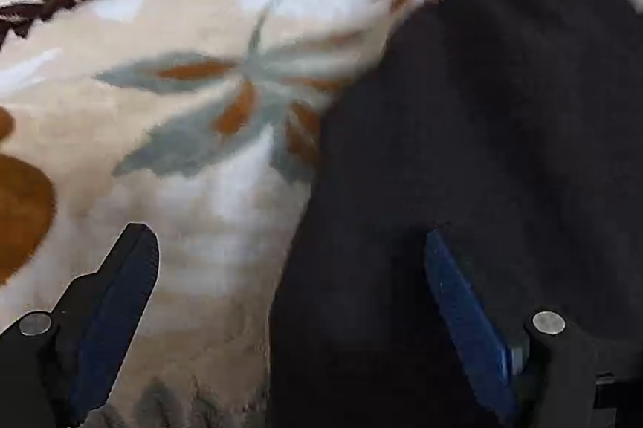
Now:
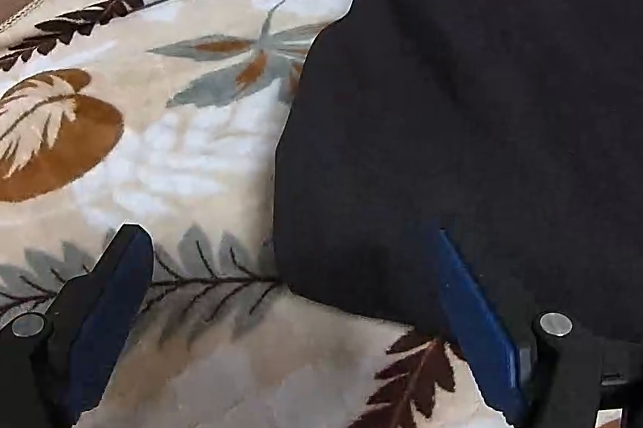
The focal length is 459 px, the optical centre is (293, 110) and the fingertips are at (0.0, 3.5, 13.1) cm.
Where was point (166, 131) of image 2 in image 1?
[113, 216]
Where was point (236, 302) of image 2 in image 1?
out of view
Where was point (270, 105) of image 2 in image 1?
[259, 177]
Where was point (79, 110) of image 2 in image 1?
out of view
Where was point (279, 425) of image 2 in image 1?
out of view
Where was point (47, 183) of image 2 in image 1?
out of view
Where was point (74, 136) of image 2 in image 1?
out of view
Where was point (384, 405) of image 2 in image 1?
out of view
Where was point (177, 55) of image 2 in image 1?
[132, 85]
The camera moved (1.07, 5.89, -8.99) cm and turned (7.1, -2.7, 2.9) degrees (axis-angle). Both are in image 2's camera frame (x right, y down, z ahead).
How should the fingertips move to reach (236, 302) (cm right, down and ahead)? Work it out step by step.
Match in image 1: out of view, so can't triangulate
Depth ≈ 19.1 cm
Right of the camera ≈ -2.6 cm
Down from the camera ≈ 8.6 cm
Offset = (right, down, depth) − fingertips = (-2.6, 8.6, 19.1) − (0.0, 3.5, 13.1) = (-2.6, 5.1, 6.0) cm
Would the fingertips close on that exact spot? no
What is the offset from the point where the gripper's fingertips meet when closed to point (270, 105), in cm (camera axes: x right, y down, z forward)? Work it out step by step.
Match in image 1: (259, 177)
Lens distortion: small
Without the rotation = (259, 177) rotated by (-7.1, 2.7, -2.9) degrees = (285, 237)
Parallax in y = 237 − 105 = 132 px
Pixels from centre = 237 − 110 = 127 px
Depth = (focal length × move down − pixels from centre × move ahead) ÷ parallax = (459 × 5.89 − 127 × (-8.99)) ÷ 132 = (2703.51 − (-1141.73)) ÷ 132 = 3845.24 ÷ 132 = 29.1 cm
Right of the camera = (x − centre x) × depth ÷ focal length = (270 − 293) × 29.1 ÷ 459 = -1.5 cm
Down from the camera = (y − centre y) × depth ÷ focal length = (105 − 110) × 29.1 ÷ 459 = -0.3 cm
Offset = (right, down, depth) − fingertips = (-1.5, -0.3, 29.1) − (0.0, 3.5, 13.1) = (-1.5, -3.8, 16.0) cm
Would the fingertips close on that exact spot? no
